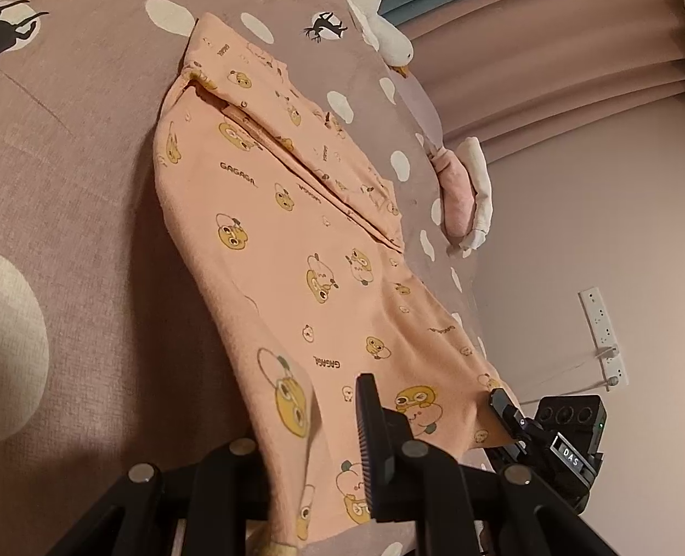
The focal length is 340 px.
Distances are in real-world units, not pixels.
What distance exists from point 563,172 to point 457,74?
26.78 inches

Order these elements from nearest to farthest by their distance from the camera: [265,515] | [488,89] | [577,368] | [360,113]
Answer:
1. [265,515]
2. [360,113]
3. [577,368]
4. [488,89]

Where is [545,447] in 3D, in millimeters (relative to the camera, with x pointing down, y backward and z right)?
(124, -196, 154)

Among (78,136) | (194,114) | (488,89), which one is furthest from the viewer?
(488,89)

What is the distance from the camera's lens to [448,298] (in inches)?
25.36

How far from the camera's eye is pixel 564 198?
1.26 meters

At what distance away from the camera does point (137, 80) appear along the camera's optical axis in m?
0.16

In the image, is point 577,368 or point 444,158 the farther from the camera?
point 577,368

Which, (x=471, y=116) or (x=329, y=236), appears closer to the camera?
(x=329, y=236)

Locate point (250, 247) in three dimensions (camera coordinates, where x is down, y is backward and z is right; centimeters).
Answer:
(-1.9, -20.6, -5.7)

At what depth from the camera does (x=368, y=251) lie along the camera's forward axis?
37.3 centimetres

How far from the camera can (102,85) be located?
137mm

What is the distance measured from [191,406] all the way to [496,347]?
123.8cm

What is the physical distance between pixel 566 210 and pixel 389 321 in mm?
1363

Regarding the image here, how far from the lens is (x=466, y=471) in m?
0.07

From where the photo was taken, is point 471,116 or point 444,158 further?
point 471,116

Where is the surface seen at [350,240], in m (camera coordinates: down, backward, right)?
(-0.039, -0.345, 0.008)

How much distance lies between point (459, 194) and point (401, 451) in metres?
0.76

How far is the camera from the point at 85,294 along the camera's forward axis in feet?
0.35

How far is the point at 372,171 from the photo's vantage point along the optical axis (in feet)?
1.60

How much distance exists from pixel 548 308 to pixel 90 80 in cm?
137.8

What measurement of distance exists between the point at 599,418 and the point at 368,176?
1.292 ft

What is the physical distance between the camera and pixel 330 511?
16.8cm
